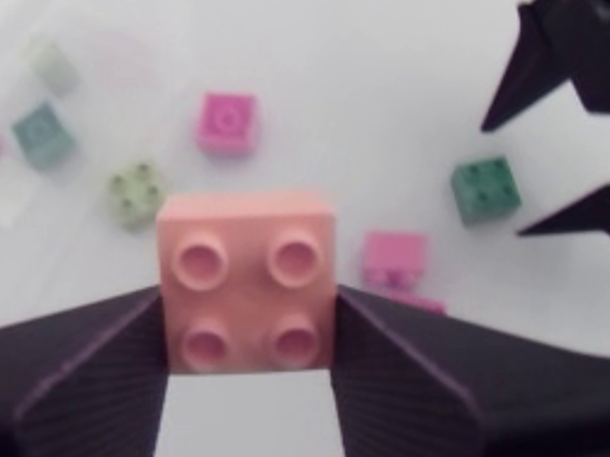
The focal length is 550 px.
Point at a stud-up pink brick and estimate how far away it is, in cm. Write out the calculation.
Position in the image: (249, 280)
Opposite edges: (160, 285), (333, 279)
Span in pixels = sqrt((333 - 160)^2 + (285 - 279)^2) = 173 px
Physical span: about 2.9 cm
Distance = focal length * physical span / span in pixels = 550 * 2.9 / 173 = 9.2 cm
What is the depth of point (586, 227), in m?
0.223
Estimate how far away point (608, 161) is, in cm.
29.8
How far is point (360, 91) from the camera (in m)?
0.339
